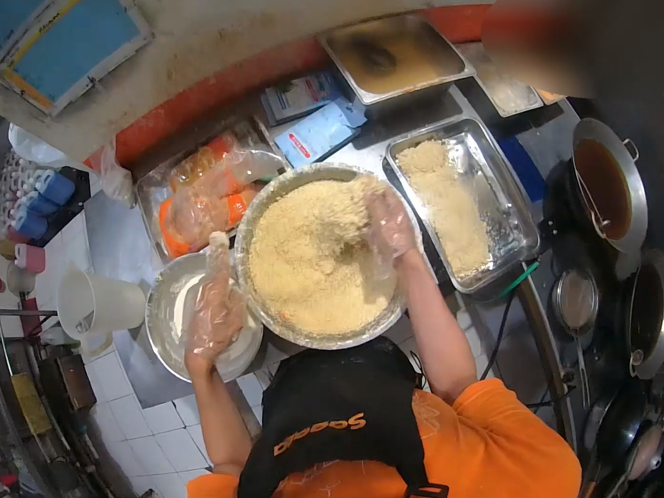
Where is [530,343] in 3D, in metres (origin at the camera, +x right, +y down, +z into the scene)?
(1.175, 0.562, 1.383)

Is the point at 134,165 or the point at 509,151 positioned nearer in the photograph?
the point at 134,165

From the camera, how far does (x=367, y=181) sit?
0.463 meters

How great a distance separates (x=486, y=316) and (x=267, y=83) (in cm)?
149.7

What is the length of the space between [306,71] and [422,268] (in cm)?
60.7

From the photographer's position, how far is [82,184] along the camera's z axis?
1.589 m

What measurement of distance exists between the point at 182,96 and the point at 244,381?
140.0 centimetres

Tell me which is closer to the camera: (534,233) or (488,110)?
(534,233)

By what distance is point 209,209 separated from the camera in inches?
24.49

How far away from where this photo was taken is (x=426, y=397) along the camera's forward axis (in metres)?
0.356

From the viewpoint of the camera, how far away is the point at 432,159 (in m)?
0.665

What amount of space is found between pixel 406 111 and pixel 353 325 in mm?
545

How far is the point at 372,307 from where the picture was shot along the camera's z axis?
55.7 cm

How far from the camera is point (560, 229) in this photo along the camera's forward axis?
0.787m

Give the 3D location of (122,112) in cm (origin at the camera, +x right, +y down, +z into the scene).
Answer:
(-49.2, -32.1, 50.7)

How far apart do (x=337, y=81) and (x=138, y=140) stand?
56.4 cm

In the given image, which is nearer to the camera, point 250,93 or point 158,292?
point 158,292

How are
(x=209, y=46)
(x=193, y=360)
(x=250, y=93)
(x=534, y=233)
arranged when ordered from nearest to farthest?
(x=193, y=360) → (x=209, y=46) → (x=534, y=233) → (x=250, y=93)

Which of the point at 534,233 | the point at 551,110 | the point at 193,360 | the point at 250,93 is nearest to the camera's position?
the point at 193,360

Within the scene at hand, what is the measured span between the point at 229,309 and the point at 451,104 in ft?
2.476

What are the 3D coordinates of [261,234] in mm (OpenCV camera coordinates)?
(-137, -28, 563)

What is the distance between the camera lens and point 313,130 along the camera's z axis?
66.6 centimetres

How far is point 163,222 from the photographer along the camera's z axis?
59.6cm
